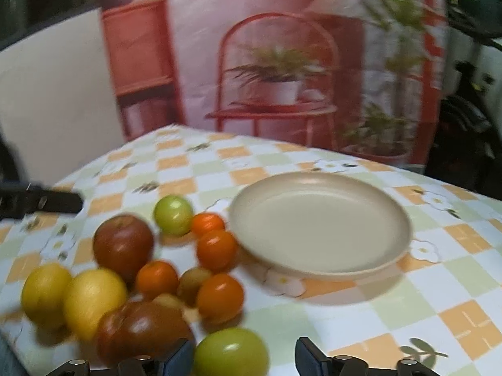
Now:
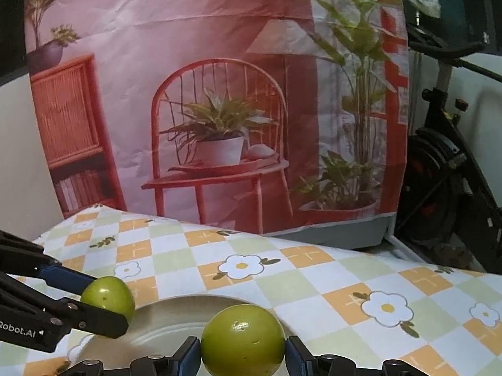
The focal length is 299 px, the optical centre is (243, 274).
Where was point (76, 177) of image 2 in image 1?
[143, 104]
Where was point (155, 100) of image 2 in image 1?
[223, 42]
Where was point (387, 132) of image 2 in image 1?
[422, 93]
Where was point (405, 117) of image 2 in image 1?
[439, 83]
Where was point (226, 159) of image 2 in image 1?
[283, 99]
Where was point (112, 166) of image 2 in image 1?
[180, 96]
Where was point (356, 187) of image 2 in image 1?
[391, 137]
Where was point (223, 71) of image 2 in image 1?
[285, 24]
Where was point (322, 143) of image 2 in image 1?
[366, 95]
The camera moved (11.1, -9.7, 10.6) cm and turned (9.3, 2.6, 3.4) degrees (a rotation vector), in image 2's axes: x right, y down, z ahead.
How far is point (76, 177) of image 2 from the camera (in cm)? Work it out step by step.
Same point in image 1: (143, 104)
Lens distortion: too large to triangulate
Estimated depth ≈ 74.8 cm
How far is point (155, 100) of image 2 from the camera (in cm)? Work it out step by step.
Same point in image 1: (223, 42)
Lens distortion: too large to triangulate
Estimated depth ≈ 70.1 cm
